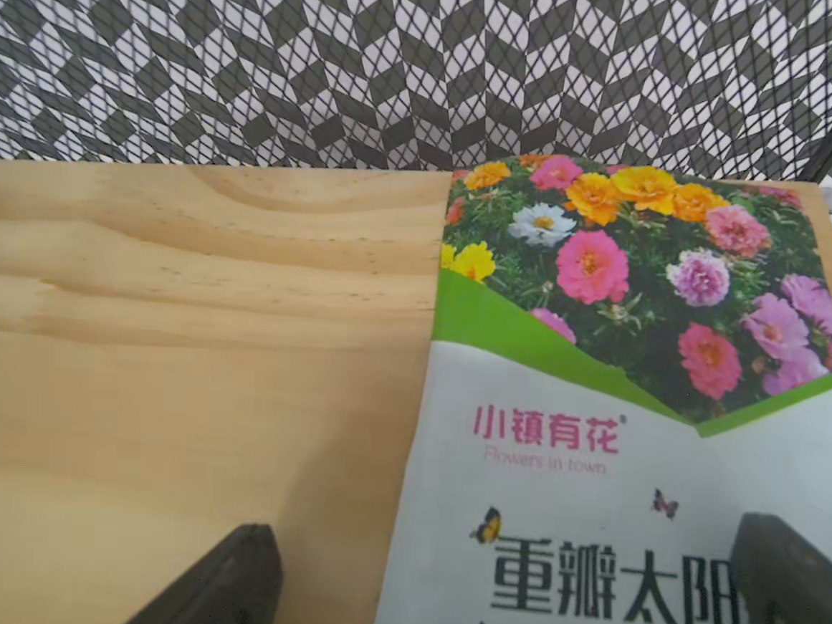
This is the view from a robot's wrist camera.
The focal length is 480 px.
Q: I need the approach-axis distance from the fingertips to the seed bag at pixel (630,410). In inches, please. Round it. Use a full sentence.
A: For the fingertips to be even with the seed bag at pixel (630,410), the arm must advance 1 inch.
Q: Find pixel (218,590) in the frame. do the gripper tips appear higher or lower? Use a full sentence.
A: The gripper tips are higher in the frame.
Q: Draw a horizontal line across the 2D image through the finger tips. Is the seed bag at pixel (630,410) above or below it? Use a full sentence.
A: In the 2D image, the seed bag at pixel (630,410) is above the finger tips.
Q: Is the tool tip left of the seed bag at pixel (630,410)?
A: Yes.
